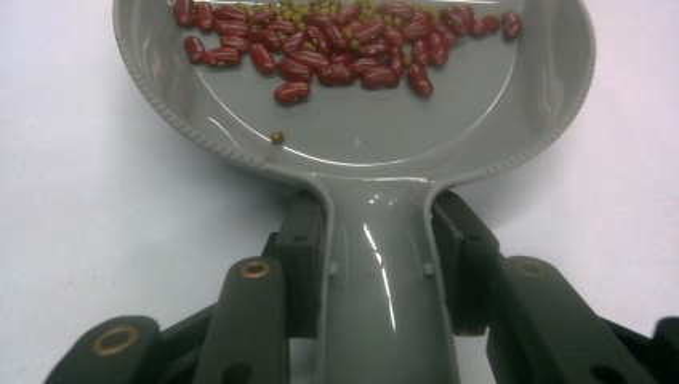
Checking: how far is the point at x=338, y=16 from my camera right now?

0.150 m.

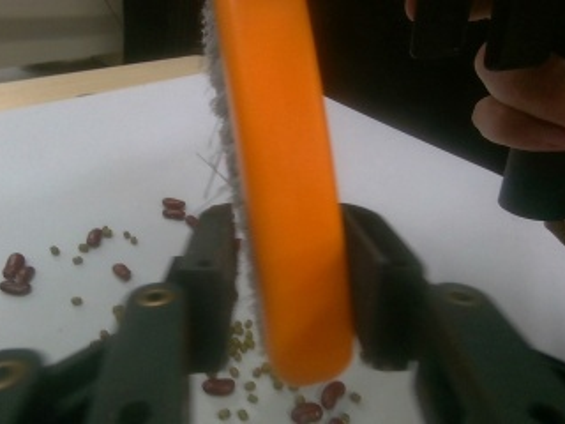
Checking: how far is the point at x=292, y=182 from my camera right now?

0.083 m.

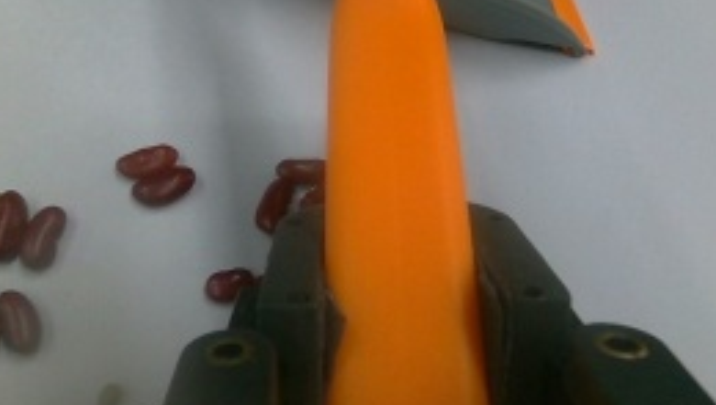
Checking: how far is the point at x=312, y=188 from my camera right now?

0.164 m.

